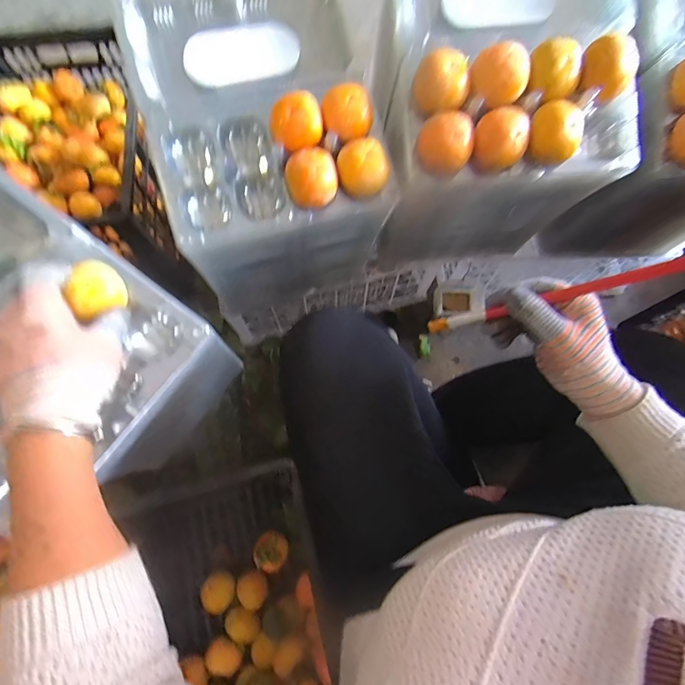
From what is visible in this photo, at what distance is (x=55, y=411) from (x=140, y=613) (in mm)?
151

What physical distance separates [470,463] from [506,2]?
2.180ft

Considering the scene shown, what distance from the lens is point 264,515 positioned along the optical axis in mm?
706

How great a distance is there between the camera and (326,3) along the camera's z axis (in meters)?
0.438

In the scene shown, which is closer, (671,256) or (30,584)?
(30,584)

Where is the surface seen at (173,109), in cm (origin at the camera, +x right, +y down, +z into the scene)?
(-19.4, -26.9, 41.6)

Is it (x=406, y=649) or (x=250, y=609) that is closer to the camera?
(x=406, y=649)

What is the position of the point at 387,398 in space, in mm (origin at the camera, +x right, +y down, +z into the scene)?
(58, 72, 465)

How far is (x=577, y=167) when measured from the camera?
0.443 m

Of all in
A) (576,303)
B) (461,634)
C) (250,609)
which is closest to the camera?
(461,634)

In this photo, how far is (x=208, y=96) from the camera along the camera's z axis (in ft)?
1.439

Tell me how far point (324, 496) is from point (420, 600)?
240mm

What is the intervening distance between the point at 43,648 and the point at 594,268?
38.88 inches

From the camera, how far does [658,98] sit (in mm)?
466

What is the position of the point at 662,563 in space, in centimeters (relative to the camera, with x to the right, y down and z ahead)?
(18.0, 12.4, 20.3)

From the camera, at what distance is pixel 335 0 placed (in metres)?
0.432

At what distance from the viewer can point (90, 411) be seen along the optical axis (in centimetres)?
26.9

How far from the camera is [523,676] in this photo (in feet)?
0.564

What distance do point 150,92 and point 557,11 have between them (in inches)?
21.14

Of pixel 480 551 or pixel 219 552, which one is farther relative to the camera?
pixel 219 552

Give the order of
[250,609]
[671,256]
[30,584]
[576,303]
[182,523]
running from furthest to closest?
[671,256] → [182,523] → [250,609] → [576,303] → [30,584]

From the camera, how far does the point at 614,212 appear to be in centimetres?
57.0

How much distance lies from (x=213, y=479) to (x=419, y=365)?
49.9cm
